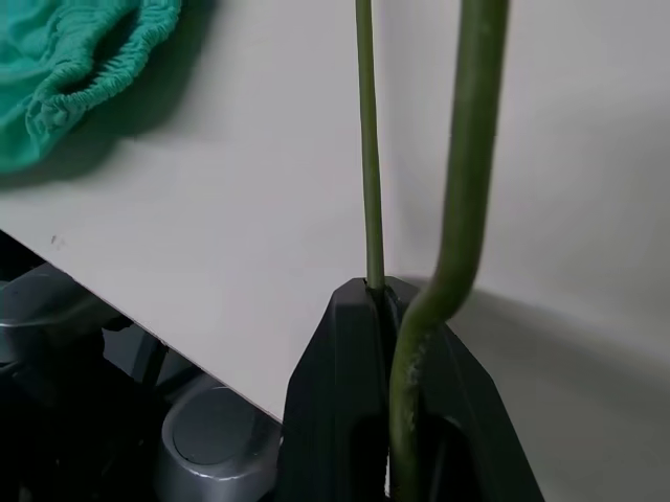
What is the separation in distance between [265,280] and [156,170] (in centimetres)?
6.3

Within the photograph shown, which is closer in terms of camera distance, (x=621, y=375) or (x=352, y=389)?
(x=352, y=389)

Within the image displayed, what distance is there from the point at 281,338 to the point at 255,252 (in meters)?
0.028

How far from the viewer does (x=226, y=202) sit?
140mm

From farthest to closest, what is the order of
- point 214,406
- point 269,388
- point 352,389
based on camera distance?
point 214,406 → point 269,388 → point 352,389

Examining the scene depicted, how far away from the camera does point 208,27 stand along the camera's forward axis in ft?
0.479

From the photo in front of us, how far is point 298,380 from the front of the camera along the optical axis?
0.065m

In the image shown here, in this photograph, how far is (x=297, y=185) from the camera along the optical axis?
128 mm

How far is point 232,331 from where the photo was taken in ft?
0.442

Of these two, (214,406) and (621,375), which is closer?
(621,375)

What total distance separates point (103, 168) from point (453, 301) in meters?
0.155

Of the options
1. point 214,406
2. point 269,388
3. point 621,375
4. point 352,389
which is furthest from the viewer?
point 214,406

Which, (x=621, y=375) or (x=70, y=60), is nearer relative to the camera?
(x=621, y=375)

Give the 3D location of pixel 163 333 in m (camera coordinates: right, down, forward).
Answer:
(-0.060, 0.029, 0.147)

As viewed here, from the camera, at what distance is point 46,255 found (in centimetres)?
17.6

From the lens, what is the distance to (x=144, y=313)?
152 mm

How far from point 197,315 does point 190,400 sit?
187 mm

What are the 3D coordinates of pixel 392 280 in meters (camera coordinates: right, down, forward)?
(0.013, 0.006, 0.092)

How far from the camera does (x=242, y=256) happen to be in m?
0.135

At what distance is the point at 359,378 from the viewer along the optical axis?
62 mm

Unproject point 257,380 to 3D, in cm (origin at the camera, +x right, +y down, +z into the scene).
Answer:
(-2.3, 4.0, 12.9)

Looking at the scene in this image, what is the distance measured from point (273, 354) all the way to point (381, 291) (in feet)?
0.172

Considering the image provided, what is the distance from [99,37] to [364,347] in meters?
0.144
